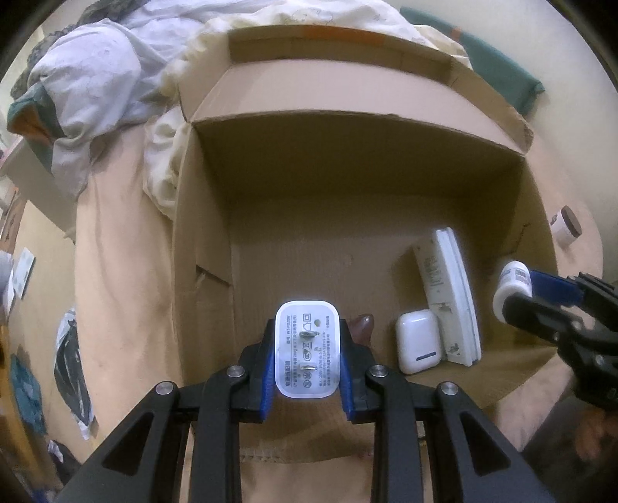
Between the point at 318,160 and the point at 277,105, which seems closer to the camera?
the point at 277,105

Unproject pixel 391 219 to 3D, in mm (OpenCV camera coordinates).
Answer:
(83, -42, 219)

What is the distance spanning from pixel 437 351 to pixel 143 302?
273 millimetres

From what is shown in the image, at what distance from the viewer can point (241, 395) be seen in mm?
69

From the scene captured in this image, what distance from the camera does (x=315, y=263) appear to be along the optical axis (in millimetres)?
204

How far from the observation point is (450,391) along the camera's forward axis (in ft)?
0.201

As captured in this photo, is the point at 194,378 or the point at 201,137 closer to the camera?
the point at 194,378

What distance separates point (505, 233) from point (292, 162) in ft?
0.726

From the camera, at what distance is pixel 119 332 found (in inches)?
6.81

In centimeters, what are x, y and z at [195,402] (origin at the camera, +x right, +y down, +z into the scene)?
(-3.8, 4.7, 6.5)

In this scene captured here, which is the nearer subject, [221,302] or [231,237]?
[221,302]

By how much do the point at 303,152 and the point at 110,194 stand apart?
0.278m

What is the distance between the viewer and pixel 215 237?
158 millimetres

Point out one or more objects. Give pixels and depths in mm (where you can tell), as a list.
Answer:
- small brown-lidded jar (566, 226)
- open cardboard box (348, 155): 159 mm
- white remote (448, 294): 171 mm
- white plug charger (307, 348): 92 mm

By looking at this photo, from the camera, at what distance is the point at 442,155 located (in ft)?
0.505

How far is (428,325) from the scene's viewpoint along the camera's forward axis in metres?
0.181

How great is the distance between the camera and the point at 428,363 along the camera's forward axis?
0.173 metres

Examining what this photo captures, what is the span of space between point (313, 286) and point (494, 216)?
0.690 ft
